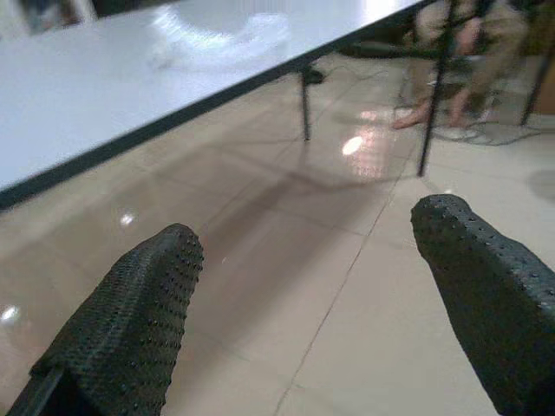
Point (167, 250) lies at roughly 3 inches from the camera.
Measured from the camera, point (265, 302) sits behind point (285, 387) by 7 inches.
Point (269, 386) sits 31 inches from the camera.
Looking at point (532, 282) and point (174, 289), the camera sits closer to point (532, 282).
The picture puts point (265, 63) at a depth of 19 inches.
